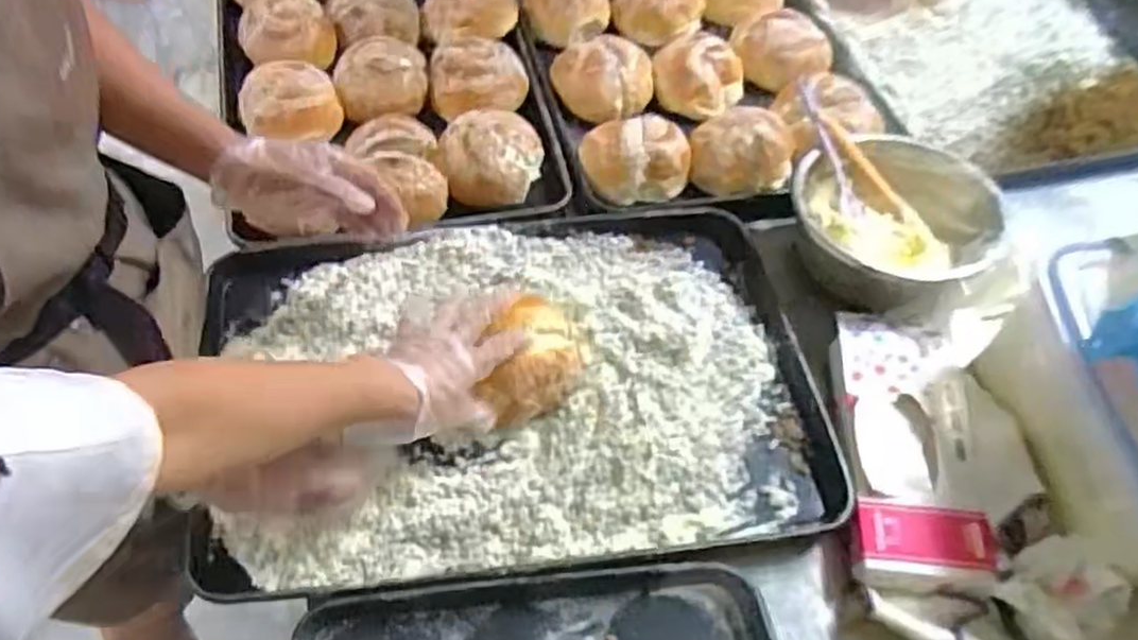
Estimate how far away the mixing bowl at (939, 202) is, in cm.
85.5
